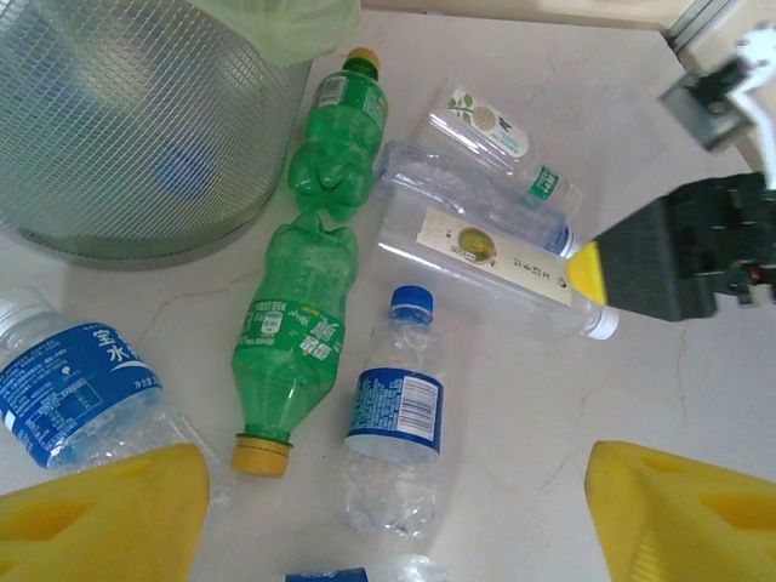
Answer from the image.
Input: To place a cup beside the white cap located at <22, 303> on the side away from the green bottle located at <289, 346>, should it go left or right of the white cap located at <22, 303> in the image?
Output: left
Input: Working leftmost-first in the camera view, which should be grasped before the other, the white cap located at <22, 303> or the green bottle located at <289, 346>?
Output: the white cap
